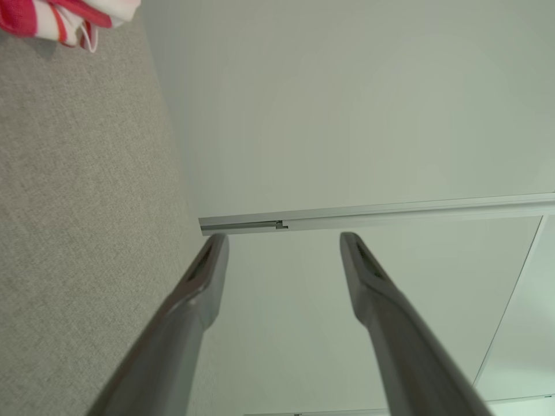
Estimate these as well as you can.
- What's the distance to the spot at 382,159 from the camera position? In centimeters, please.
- 59.2 centimeters
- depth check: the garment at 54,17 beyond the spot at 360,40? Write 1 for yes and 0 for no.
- 0
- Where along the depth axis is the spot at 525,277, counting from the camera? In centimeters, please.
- 71.4 centimeters
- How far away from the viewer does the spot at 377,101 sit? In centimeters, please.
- 54.0 centimeters
